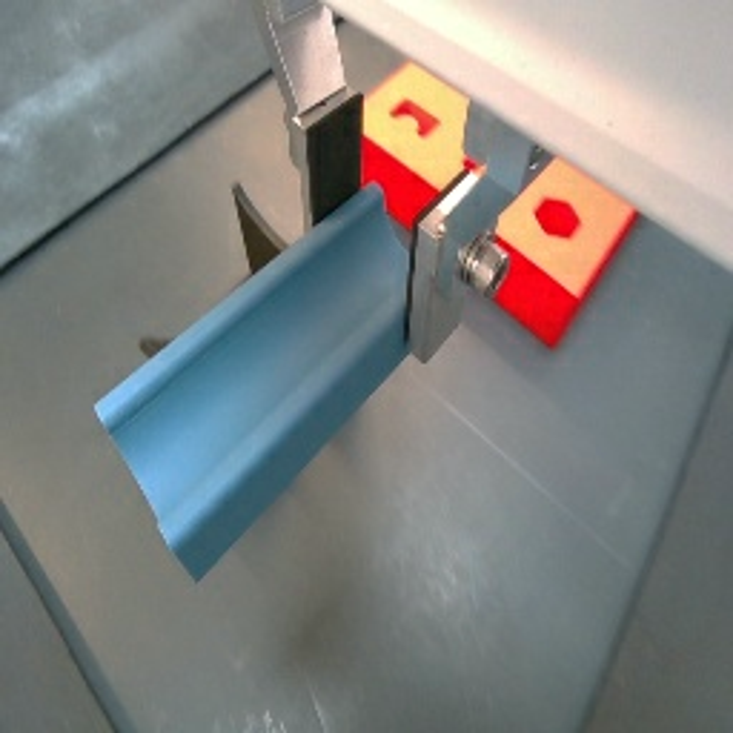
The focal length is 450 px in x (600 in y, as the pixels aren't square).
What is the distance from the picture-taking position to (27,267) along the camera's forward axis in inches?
15.38

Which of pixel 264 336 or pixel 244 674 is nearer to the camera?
pixel 264 336

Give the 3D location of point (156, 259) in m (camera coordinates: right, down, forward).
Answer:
(-0.180, -0.071, 0.395)

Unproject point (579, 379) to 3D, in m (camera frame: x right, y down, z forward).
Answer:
(0.169, 0.008, 0.340)

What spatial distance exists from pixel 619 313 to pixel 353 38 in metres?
0.392

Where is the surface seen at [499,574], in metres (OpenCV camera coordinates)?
(0.089, 0.098, 0.280)

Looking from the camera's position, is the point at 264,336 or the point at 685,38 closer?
the point at 685,38

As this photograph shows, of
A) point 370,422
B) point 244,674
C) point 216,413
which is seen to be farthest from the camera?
point 370,422

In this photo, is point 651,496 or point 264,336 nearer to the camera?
point 264,336

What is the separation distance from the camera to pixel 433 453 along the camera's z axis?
0.315 m

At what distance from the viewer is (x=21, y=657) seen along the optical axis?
0.241 meters

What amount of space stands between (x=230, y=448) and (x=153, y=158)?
1.348 feet

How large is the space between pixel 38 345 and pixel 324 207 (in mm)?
317

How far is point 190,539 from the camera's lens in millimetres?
116

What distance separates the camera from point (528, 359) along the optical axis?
34.8 cm

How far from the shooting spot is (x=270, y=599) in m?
0.275

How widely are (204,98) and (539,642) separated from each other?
480mm

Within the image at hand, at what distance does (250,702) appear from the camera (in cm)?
25.1

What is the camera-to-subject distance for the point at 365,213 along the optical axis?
161 millimetres

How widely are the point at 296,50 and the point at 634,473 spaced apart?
0.990 ft

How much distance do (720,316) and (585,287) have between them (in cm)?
14.6

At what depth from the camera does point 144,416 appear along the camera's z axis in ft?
0.388

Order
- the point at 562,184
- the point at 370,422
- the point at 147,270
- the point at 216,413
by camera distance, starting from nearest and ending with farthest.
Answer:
the point at 216,413
the point at 370,422
the point at 562,184
the point at 147,270
